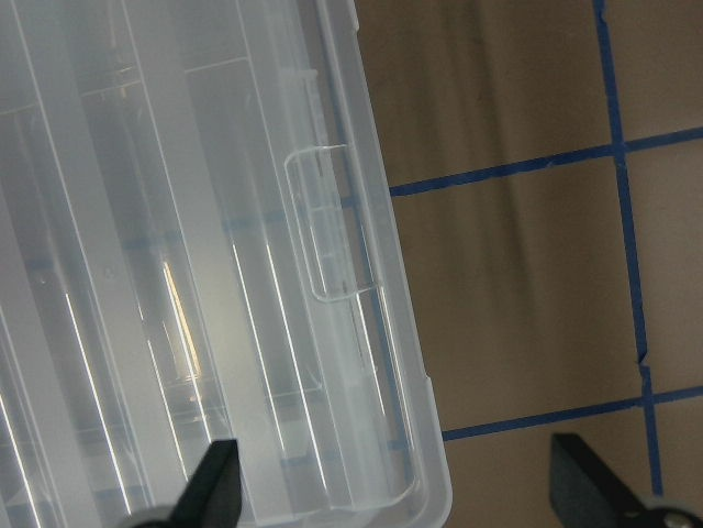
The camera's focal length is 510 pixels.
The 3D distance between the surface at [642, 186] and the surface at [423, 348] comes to 24.6 centimetres.
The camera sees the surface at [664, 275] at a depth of 47.1 centimetres.
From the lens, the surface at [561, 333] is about 48.1 centimetres away.
